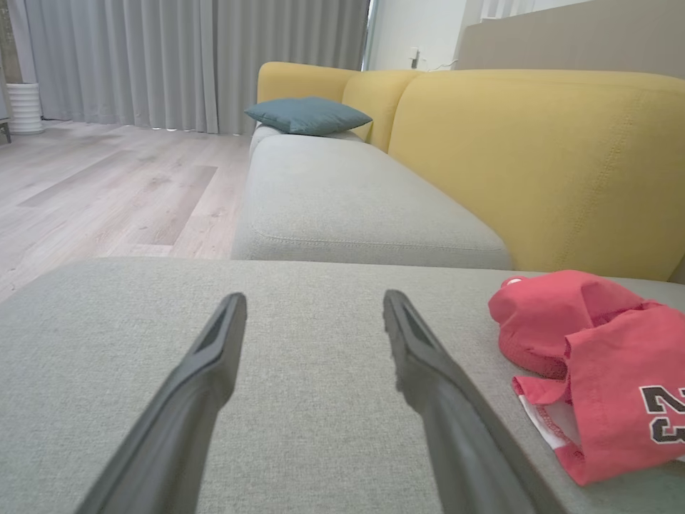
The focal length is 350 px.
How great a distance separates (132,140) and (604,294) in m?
3.277

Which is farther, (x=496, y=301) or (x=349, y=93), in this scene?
(x=349, y=93)

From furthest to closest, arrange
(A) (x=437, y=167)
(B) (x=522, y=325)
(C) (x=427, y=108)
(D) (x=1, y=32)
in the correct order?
(D) (x=1, y=32) > (C) (x=427, y=108) > (A) (x=437, y=167) > (B) (x=522, y=325)

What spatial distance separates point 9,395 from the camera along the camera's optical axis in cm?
22.0

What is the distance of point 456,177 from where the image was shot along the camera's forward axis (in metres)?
1.044

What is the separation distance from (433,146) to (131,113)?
3276mm

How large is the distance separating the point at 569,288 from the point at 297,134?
56.28 inches

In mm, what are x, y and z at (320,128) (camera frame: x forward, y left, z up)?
(1634, 103, 596)

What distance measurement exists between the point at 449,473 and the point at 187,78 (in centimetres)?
388.8

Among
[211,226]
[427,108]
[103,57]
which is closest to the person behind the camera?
[427,108]

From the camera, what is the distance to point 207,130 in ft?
11.262

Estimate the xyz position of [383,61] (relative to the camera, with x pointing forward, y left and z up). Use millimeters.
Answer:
(2834, -320, 1543)

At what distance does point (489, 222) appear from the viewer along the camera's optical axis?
878 millimetres

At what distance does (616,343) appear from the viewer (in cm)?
24.1

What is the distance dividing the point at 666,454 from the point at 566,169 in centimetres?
58.7

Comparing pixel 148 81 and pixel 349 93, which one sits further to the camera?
pixel 148 81

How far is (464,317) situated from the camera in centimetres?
37.9

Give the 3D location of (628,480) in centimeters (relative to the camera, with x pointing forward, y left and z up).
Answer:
(23.4, -19.4, -15.1)

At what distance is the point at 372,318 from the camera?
0.356 m

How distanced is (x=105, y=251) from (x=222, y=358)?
1300mm

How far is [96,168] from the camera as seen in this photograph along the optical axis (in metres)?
1.913

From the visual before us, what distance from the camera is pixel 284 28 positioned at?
126.83 inches

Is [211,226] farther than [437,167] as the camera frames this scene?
Yes
